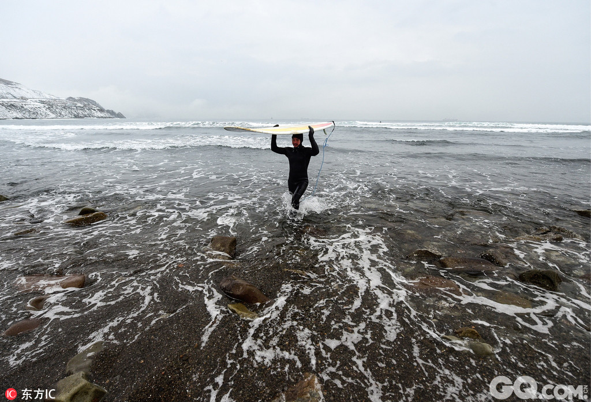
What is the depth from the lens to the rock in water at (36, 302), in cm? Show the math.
Opposite edges: (26, 308), (48, 296)
Physical size parallel to the image plane: about 41.9 cm
Size in the image = sqrt((48 - 26)^2 + (308 - 296)^2) = 25 px
Focal length: about 240 px
Distance from the camera = focal length * physical size / size in the image = 240 * 41.9 / 25 = 402.2 cm
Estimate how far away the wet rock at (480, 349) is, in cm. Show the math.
Opposite edges: (468, 346), (493, 351)
Physical size parallel to the image plane: about 34.0 cm
Size in the image = sqrt((493 - 468)^2 + (351 - 346)^2) = 25 px
Distance from the camera = focal length * physical size / size in the image = 240 * 34.0 / 25 = 326.4 cm
